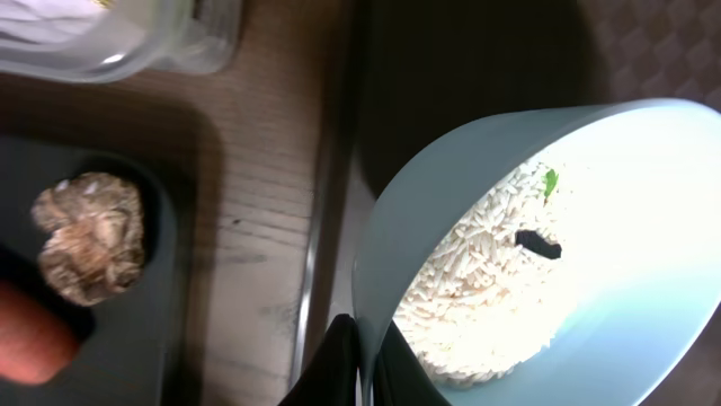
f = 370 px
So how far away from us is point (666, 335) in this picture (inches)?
It's roughly 4.8 in from the lens.
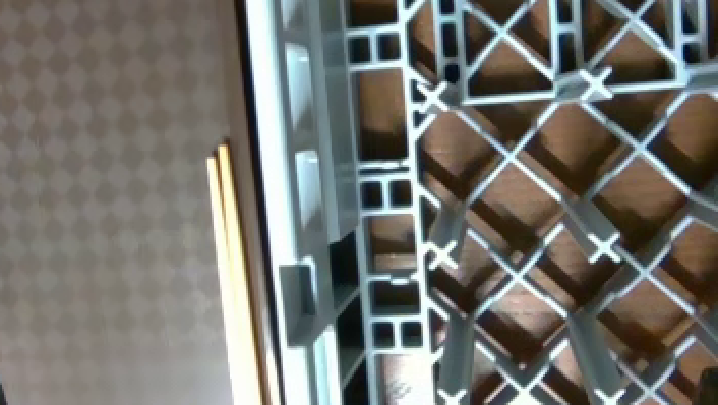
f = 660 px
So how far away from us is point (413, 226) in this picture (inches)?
It's roughly 12.4 in from the lens.
